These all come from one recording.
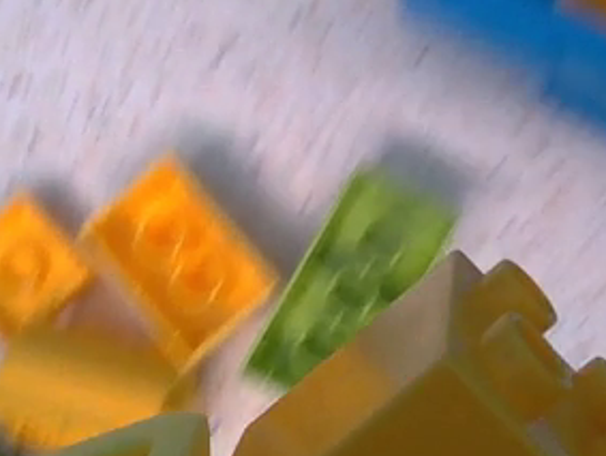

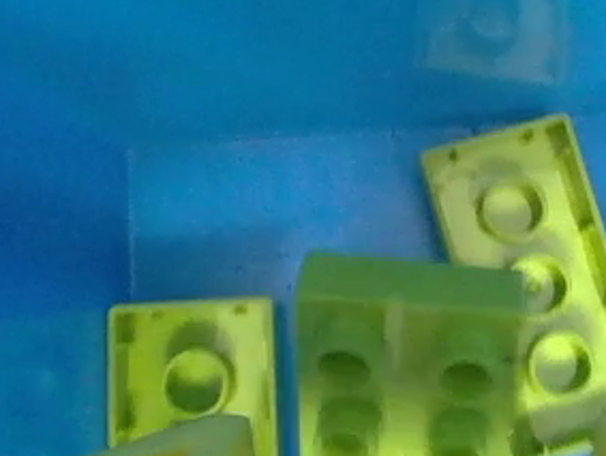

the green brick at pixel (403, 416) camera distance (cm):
12.6
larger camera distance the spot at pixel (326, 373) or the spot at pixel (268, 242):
spot at pixel (268, 242)
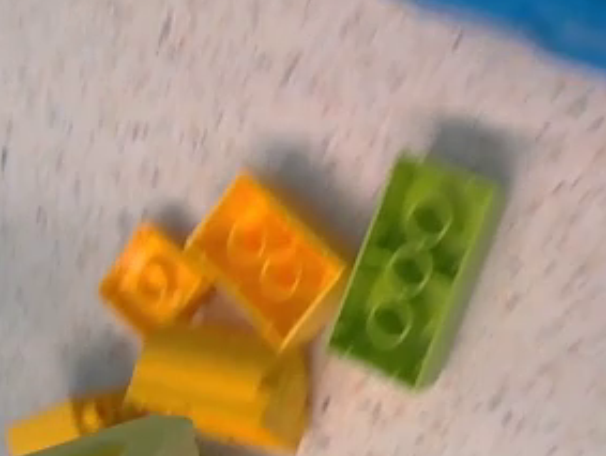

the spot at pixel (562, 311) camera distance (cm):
24.7
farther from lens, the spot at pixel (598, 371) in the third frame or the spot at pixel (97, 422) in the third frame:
spot at pixel (97, 422) in the third frame
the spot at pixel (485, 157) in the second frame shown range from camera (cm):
17.0
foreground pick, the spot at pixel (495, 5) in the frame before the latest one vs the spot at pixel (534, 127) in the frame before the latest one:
spot at pixel (495, 5) in the frame before the latest one
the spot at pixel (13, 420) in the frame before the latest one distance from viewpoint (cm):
13.1
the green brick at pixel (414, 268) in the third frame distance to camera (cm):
24.7
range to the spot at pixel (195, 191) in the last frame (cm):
30.5
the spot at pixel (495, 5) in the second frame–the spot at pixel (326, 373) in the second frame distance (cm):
5.7
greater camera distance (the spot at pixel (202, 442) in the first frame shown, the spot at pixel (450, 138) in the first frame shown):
spot at pixel (450, 138) in the first frame shown
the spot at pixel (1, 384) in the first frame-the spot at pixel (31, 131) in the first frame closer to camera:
spot at pixel (1, 384) in the first frame
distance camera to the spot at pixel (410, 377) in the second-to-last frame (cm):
12.2
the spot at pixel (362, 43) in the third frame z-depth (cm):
27.8
